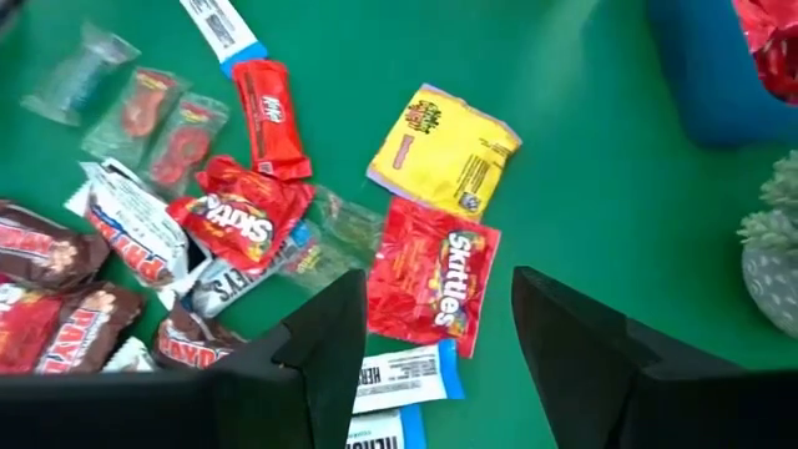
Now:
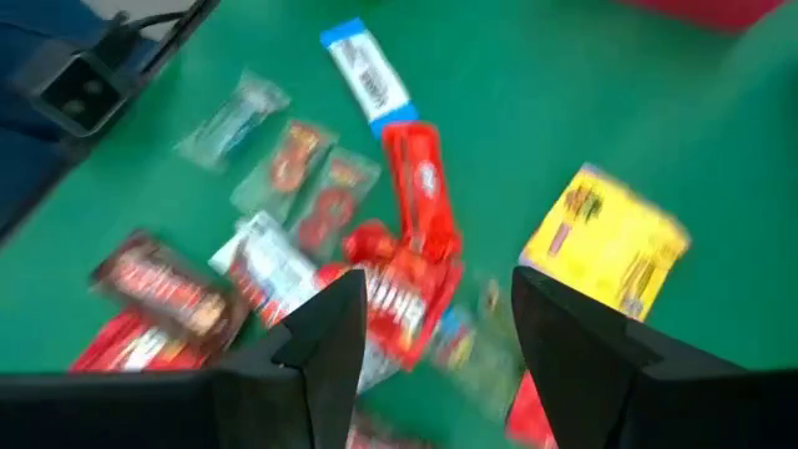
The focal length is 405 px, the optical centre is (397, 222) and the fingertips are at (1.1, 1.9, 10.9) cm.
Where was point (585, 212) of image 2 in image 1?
[424, 127]
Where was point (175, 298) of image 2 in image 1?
[26, 245]
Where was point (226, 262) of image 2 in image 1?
[80, 207]
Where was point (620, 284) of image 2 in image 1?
[457, 184]
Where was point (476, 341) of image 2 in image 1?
[324, 249]
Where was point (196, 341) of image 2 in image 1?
[53, 283]
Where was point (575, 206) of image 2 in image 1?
[415, 122]
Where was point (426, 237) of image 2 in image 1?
[277, 163]
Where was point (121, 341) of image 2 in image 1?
out of view
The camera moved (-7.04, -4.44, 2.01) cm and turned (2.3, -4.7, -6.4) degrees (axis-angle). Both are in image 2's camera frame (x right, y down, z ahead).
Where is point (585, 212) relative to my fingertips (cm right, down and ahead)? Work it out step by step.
In image 1: (424, 127)
Lens distortion: small
Corrected for the turn = (424, 127) rotated by (-2.3, 4.7, 6.4) degrees = (467, 149)
Disparity in x = 467 − 585 = -118 px
Pixels from centre = 467 − 397 = 70 px
Depth = (focal length × move right − pixels from centre × move ahead) ÷ disparity = (405 × (-7.04) − 70 × 2.01) ÷ (-118) = (-2851.2 − 140.7) ÷ (-118) = -2991.9 ÷ (-118) = 25.4 cm
Right of the camera = (x − centre x) × depth ÷ focal length = (585 − 397) × 25.4 ÷ 405 = 11.8 cm
Down from the camera = (y − centre y) × depth ÷ focal length = (212 − 222) × 25.4 ÷ 405 = -0.6 cm
From the fingertips = (right, down, depth) − fingertips = (11.8, -0.6, 25.4) − (1.1, 1.9, 10.9) = (10.7, -2.5, 14.5) cm
Between the fingers? no
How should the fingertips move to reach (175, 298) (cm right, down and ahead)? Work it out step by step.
In image 1: (26, 245)
Lens distortion: small
Corrected for the turn = (26, 245) rotated by (-2.3, 4.7, 6.4) degrees = (81, 222)
Disparity in x = 81 − 175 = -94 px
Pixels from centre = 81 − 397 = -316 px
Depth = (focal length × move right − pixels from centre × move ahead) ÷ disparity = (405 × (-7.04) − (-316) × 2.01) ÷ (-94) = (-2851.2 − (-635.16)) ÷ (-94) = -2216.04 ÷ (-94) = 23.6 cm
Right of the camera ≈ -13.1 cm
Down from the camera ≈ 4.5 cm
From the fingertips = (right, down, depth) − fingertips = (-13.1, 4.5, 23.6) − (1.1, 1.9, 10.9) = (-14.2, 2.6, 12.7) cm
Between the fingers? no
